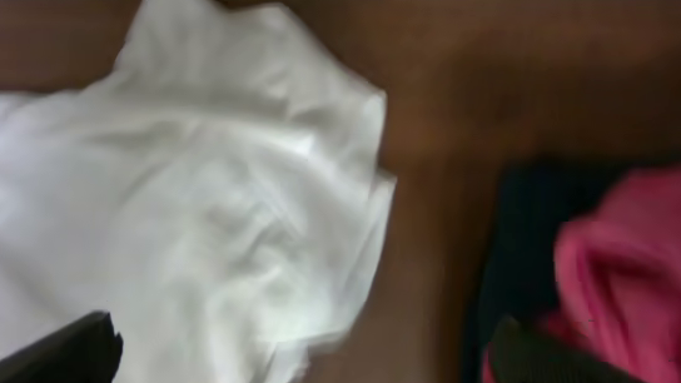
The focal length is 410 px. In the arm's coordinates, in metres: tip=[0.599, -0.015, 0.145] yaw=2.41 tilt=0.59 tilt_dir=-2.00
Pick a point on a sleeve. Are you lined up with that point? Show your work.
Sleeve: at (244, 74)
Spot straight below the gripper: (354, 275)
Gap right in the picture: about -0.074 m
Gap up in the picture: about 0.134 m
Picture right, in the arm's axes = (cos(yaw), sin(yaw)) = (cos(2.41), sin(2.41)) = (-0.744, 0.668)
Picture up, in the arm's axes = (-sin(yaw), cos(yaw)) = (-0.668, -0.744)
Move = gap right * picture right + gap up * picture up = -0.074 * (-0.744, 0.668) + 0.134 * (-0.668, -0.744) = (-0.034, -0.149) m
Target = tip + move = (0.599, -0.015) + (-0.034, -0.149) = (0.565, -0.164) m
Distance to move = sqrt((-0.034)^2 + (-0.149)^2) = 0.153 m
Lined up (within 0.02 m)? 0.153 >= 0.02, so no
